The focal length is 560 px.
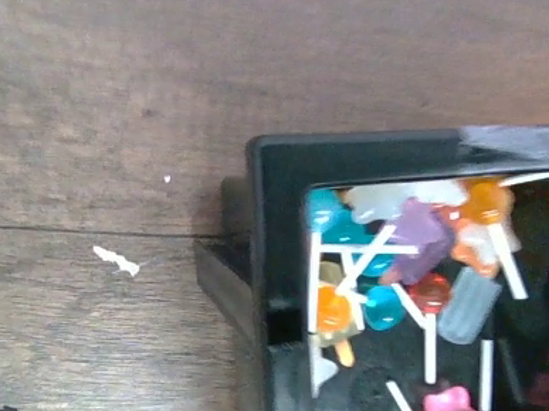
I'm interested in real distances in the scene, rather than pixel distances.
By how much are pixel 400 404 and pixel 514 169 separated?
11.2 cm

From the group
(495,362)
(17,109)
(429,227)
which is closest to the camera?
(17,109)

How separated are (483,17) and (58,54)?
14.2 centimetres

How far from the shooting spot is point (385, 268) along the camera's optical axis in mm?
179

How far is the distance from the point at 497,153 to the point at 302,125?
3.08 inches

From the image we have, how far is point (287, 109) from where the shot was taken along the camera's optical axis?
0.180 metres

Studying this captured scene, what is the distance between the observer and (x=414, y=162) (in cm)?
11.0

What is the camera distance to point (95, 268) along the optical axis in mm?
166

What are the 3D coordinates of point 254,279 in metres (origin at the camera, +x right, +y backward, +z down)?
(-0.004, -0.104, 0.014)

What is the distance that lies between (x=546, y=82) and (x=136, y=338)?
0.173 m

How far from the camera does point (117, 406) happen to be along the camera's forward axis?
17.1 centimetres

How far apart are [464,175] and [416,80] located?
87mm

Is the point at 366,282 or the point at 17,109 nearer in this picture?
the point at 17,109

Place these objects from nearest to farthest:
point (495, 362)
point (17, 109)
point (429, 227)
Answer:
point (17, 109) → point (429, 227) → point (495, 362)

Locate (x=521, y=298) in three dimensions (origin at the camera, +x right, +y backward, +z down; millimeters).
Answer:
(87, -192, 33)

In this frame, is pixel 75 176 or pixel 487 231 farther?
pixel 487 231

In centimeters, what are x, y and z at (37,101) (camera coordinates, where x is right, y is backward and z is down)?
(-6.7, -15.9, -2.9)

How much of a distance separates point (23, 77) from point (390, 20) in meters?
0.116

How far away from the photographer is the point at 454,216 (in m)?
0.183

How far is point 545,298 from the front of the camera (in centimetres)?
18.2

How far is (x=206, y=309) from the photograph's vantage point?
0.177 m

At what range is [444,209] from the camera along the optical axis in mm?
181
